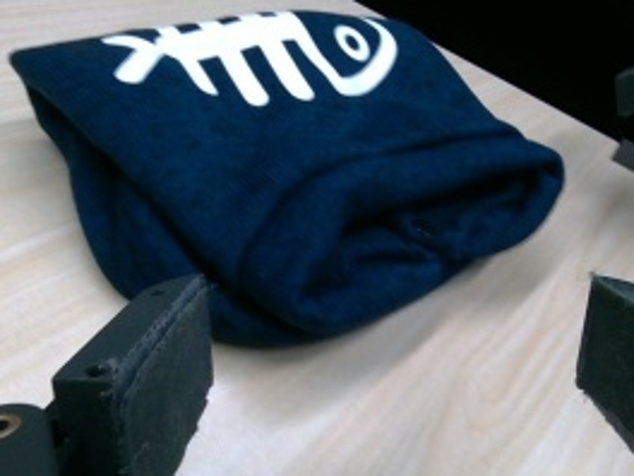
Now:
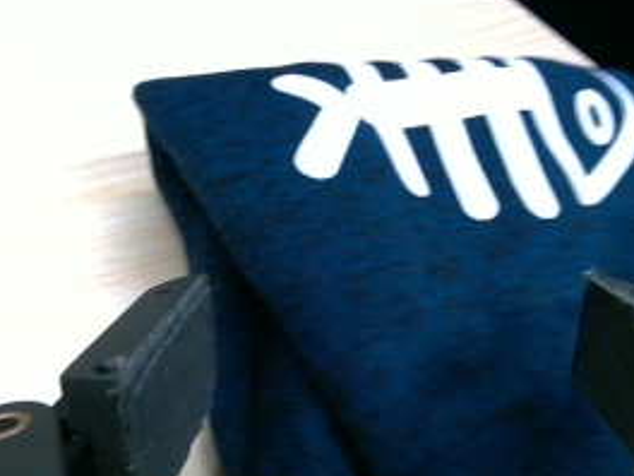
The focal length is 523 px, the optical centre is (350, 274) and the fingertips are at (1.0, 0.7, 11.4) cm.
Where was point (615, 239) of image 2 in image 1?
[370, 113]
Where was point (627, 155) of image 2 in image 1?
[385, 66]
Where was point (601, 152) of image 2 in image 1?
[361, 65]
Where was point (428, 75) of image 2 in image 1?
[214, 27]
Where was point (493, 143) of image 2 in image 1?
[266, 61]
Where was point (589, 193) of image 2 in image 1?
[348, 88]
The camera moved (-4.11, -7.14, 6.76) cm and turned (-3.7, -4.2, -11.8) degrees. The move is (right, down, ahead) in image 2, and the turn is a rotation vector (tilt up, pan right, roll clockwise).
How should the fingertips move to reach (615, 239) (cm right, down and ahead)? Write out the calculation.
Match in image 1: (370, 113)
Lens distortion: small
Without the rotation = (370, 113) rotated by (3.7, 4.2, 11.8) degrees = (446, 86)
Disparity in x = 446 − 615 = -169 px
Pixels from centre = 446 − 350 = 96 px
Depth = (focal length × move right − pixels from centre × move ahead) ÷ disparity = (523 × (-4.11) − 96 × 6.76) ÷ (-169) = (-2149.53 − 648.96) ÷ (-169) = -2798.49 ÷ (-169) = 16.6 cm
Right of the camera = (x − centre x) × depth ÷ focal length = (615 − 350) × 16.6 ÷ 523 = 8.4 cm
Down from the camera = (y − centre y) × depth ÷ focal length = (239 − 274) × 16.6 ÷ 523 = -1.1 cm
Offset = (right, down, depth) − fingertips = (8.4, -1.1, 16.6) − (1.0, 0.7, 11.4) = (7.4, -1.8, 5.2) cm
Would closing now pinch that exact spot? no
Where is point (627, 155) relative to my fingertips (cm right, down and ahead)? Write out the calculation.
Match in image 1: (385, 66)
Lens distortion: small
Without the rotation = (385, 66) rotated by (3.7, 4.2, 11.8) degrees = (472, 40)
Disparity in x = 472 − 627 = -155 px
Pixels from centre = 472 − 350 = 122 px
Depth = (focal length × move right − pixels from centre × move ahead) ÷ disparity = (523 × (-4.11) − 122 × 6.76) ÷ (-155) = (-2149.53 − 824.72) ÷ (-155) = -2974.25 ÷ (-155) = 19.2 cm
Right of the camera = (x − centre x) × depth ÷ focal length = (627 − 350) × 19.2 ÷ 523 = 10.2 cm
Down from the camera = (y − centre y) × depth ÷ focal length = (155 − 274) × 19.2 ÷ 523 = -4.4 cm
Offset = (right, down, depth) − fingertips = (10.2, -4.4, 19.2) − (1.0, 0.7, 11.4) = (9.2, -5.1, 7.8) cm
Would closing now pinch that exact spot? no
